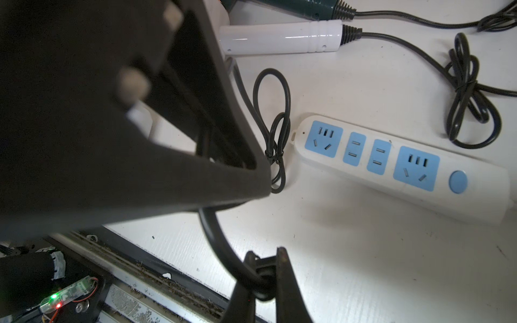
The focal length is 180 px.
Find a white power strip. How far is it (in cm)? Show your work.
Location: (447, 182)
Opposite edges: (393, 195), (410, 141)
Span in the image = sqrt((410 - 393)**2 + (195 - 141)**2) = 57 px
Physical span ~ 5.4 cm
Depth = focal length * physical span / span in the image = 180 * 5.4 / 57 = 17.1 cm
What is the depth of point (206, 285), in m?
0.217
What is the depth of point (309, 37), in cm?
23.5
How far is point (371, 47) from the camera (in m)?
0.251
